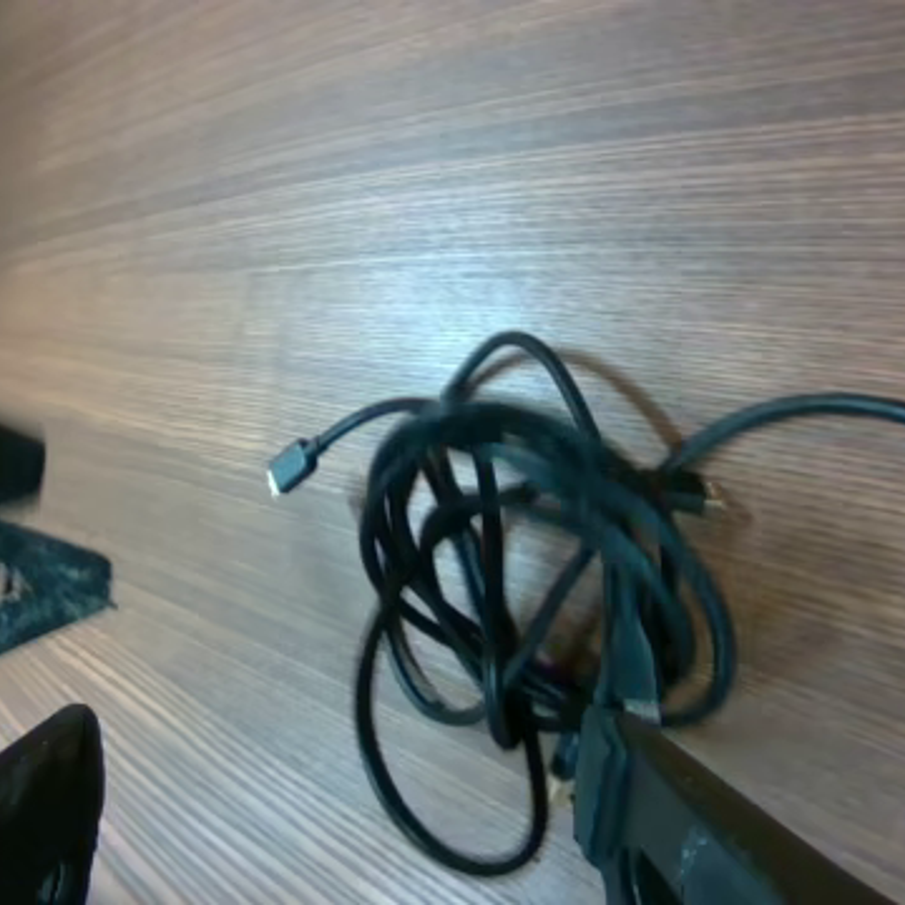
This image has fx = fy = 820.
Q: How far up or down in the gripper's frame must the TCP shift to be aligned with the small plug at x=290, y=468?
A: The gripper should go 9.7 cm down.
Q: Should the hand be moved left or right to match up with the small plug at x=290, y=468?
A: My answer: left.
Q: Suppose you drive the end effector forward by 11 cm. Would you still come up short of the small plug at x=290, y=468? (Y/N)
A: Y
